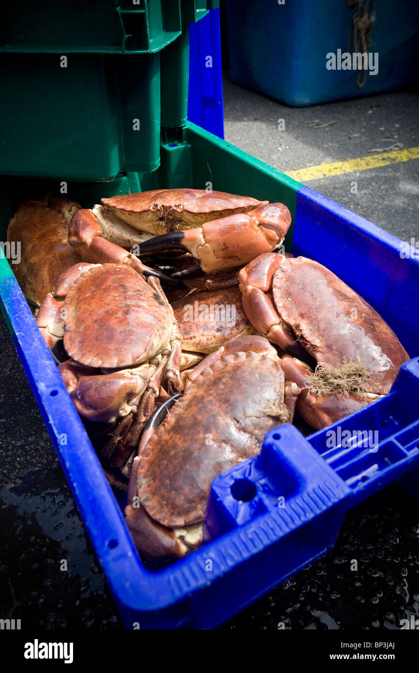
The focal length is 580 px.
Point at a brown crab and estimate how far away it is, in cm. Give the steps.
Position in the image: (203, 443)
Endpoints: (137, 545), (268, 342)
Span in the image = sqrt((268 - 137)^2 + (545 - 342)^2) = 242 px
Real span ≈ 20.0 cm
Depth = focal length * real span / span in the image = 580 * 20.0 / 242 = 47.9 cm
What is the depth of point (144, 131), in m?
0.633
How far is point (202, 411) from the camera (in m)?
0.491
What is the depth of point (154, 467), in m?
0.477
